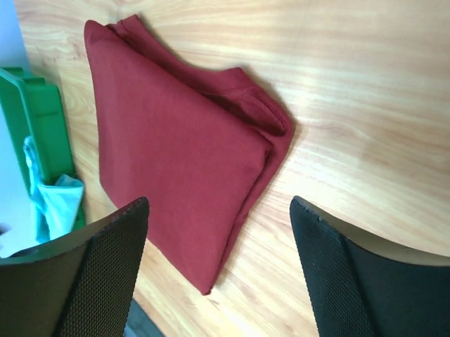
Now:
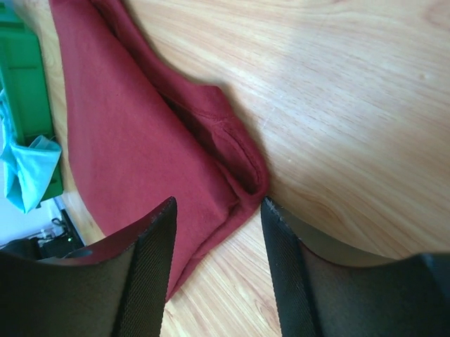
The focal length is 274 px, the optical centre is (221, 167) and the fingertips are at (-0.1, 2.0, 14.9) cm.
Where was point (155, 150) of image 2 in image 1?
[192, 134]
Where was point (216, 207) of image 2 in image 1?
[253, 161]
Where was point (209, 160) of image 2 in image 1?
[240, 124]
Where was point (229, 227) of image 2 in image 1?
[266, 176]
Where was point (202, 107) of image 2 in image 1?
[229, 85]
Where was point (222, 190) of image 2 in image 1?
[256, 143]
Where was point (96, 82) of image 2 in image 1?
[134, 93]
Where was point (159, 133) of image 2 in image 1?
[195, 116]
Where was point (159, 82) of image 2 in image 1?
[190, 81]
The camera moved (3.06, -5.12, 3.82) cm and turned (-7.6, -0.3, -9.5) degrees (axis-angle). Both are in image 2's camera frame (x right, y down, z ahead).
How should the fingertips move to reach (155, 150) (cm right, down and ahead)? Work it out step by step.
Match in image 1: (192, 134)
Lens distortion: small
With the camera's turn undone = (192, 134) rotated by (7.6, 0.3, 9.5) degrees = (202, 92)
Shift in y = 92 − 150 = -58 px
Pixels from centre = 92 − 167 = -75 px
Depth = (focal length × move down − pixels from centre × move ahead) / shift = (274 × (-5.12) − (-75) × 3.82) / (-58) = (-1402.88 − (-286.5)) / (-58) = -1116.38 / (-58) = 19.2 cm
Right of the camera = (x − centre x) × depth / focal length = (155 − 221) × 19.2 / 274 = -4.6 cm
Down from the camera = (y − centre y) × depth / focal length = (150 − 167) × 19.2 / 274 = -1.2 cm
From the fingertips = (right, down, depth) − fingertips = (-4.6, -1.2, 19.2) − (-0.1, 2.0, 14.9) = (-4.5, -3.2, 4.3) cm
Between the fingers? no
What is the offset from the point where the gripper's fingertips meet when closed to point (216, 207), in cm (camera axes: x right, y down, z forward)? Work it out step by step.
Match in image 1: (253, 161)
Lens distortion: small
With the camera's turn undone = (253, 161) rotated by (7.6, 0.3, 9.5) degrees = (258, 130)
Shift in y = 130 − 207 = -77 px
Pixels from centre = 130 − 167 = -37 px
Depth = (focal length × move down − pixels from centre × move ahead) / shift = (274 × (-5.12) − (-37) × 3.82) / (-77) = (-1402.88 − (-141.34)) / (-77) = -1261.54 / (-77) = 16.4 cm
Right of the camera = (x − centre x) × depth / focal length = (216 − 221) × 16.4 / 274 = -0.3 cm
Down from the camera = (y − centre y) × depth / focal length = (207 − 167) × 16.4 / 274 = 2.4 cm
From the fingertips = (right, down, depth) − fingertips = (-0.3, 2.4, 16.4) − (-0.1, 2.0, 14.9) = (-0.2, 0.4, 1.5) cm
Between the fingers? maybe
